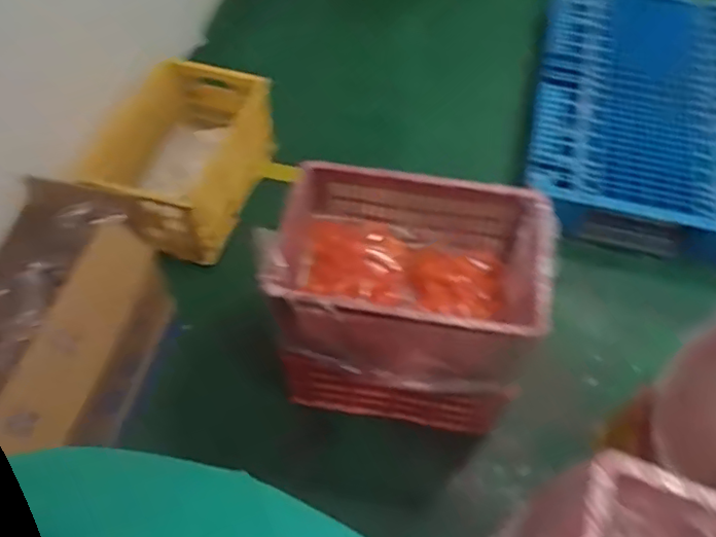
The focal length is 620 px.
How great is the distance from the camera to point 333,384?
4.316ft

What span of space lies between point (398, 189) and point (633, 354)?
3.085ft

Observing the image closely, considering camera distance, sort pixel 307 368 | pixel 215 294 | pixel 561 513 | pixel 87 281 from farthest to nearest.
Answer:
pixel 215 294 > pixel 307 368 > pixel 87 281 > pixel 561 513

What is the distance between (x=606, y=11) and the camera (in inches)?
76.08

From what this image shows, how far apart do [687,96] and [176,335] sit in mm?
1569

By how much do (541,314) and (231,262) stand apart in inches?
31.94

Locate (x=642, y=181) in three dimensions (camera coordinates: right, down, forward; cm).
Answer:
(74.5, -22.8, 161.6)

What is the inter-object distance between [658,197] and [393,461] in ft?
3.147

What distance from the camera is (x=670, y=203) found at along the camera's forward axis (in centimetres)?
159.5

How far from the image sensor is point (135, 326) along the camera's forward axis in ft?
3.746

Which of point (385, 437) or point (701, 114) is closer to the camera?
point (385, 437)

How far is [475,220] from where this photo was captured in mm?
1215

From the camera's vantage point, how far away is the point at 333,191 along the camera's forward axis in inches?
46.49

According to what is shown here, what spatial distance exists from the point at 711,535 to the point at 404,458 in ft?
2.788

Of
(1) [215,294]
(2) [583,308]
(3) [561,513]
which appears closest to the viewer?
(3) [561,513]

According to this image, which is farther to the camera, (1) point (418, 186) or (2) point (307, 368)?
(2) point (307, 368)

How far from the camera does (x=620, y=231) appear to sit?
1.627m

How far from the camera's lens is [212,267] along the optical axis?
1.546 m

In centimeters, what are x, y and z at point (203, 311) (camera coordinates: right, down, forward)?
(-37.2, 10.3, 148.2)

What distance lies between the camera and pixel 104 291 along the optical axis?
1066 millimetres

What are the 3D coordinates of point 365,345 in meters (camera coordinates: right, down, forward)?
(0.014, 0.138, 1.110)

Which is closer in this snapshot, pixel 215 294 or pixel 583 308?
pixel 215 294

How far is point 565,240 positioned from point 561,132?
0.299m
